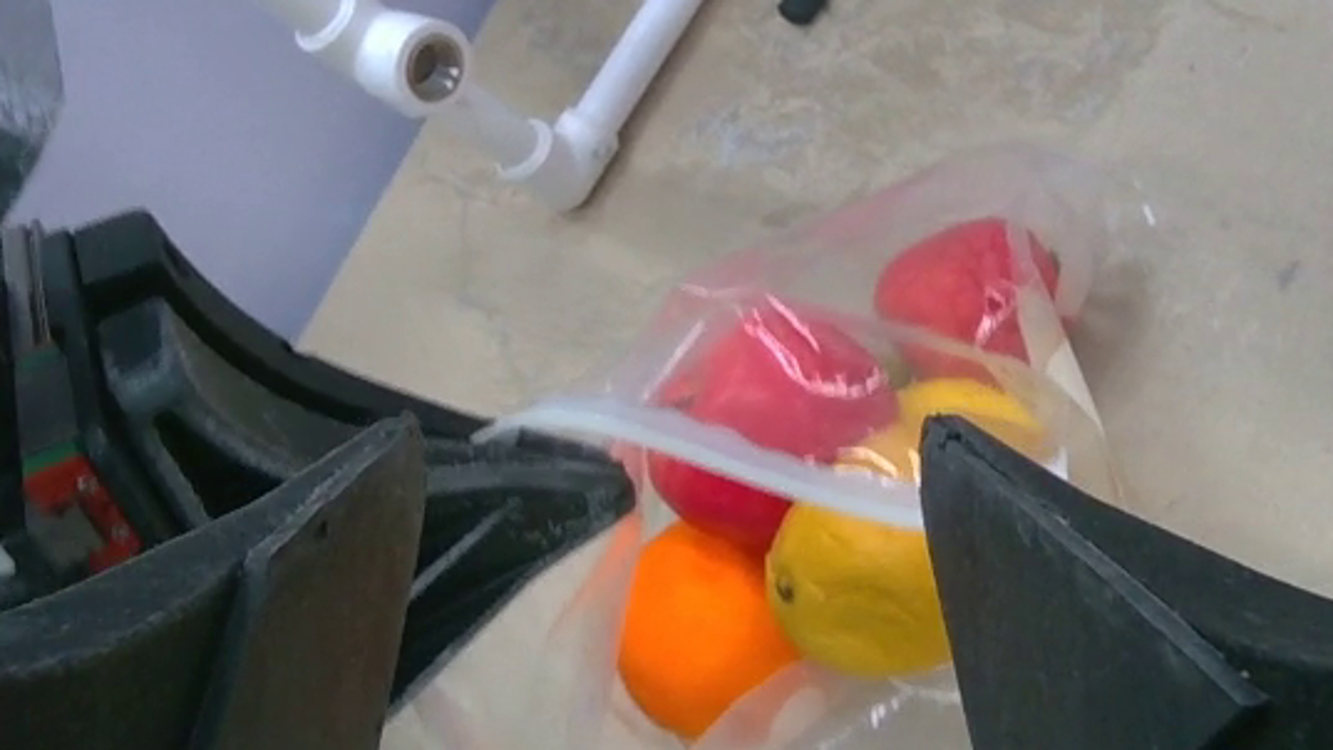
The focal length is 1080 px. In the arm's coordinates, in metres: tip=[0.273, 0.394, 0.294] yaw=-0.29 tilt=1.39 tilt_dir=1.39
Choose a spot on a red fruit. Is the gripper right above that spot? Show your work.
Red fruit: at (785, 383)
Where the gripper would land: (1115, 715)
Gap right in the image ≈ -0.051 m
Gap up in the image ≈ 0.080 m
Image right, in the arm's axes = (cos(yaw), sin(yaw)) = (cos(-0.29), sin(-0.29)) = (0.958, -0.286)
Image up, in the arm's axes = (-sin(yaw), cos(yaw)) = (0.286, 0.958)
Move = gap right × image right + gap up × image up = -0.051 × (0.958, -0.286) + 0.080 × (0.286, 0.958) = (-0.026, 0.091) m
Goal = tip + move = (0.273, 0.394) + (-0.026, 0.091) = (0.247, 0.485) m
Distance to move = √((-0.026)² + 0.091²) = 0.095 m
Lined up (within 0.02 m)? 0.095 ≥ 0.02, so no
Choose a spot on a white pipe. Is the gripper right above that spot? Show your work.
White pipe: at (589, 130)
Where the gripper would land: (1115, 715)
Gap right in the image ≈ -0.189 m
Gap up in the image ≈ 0.284 m
Image right, in the arm's axes = (cos(yaw), sin(yaw)) = (cos(-0.29), sin(-0.29)) = (0.958, -0.286)
Image up, in the arm's axes = (-sin(yaw), cos(yaw)) = (0.286, 0.958)
Move = gap right × image right + gap up × image up = -0.189 × (0.958, -0.286) + 0.284 × (0.286, 0.958) = (-0.100, 0.326) m
Goal = tip + move = (0.273, 0.394) + (-0.100, 0.326) = (0.173, 0.720) m
Distance to move = √((-0.100)² + 0.326²) = 0.341 m
Lined up (within 0.02 m)? 0.341 ≥ 0.02, so no
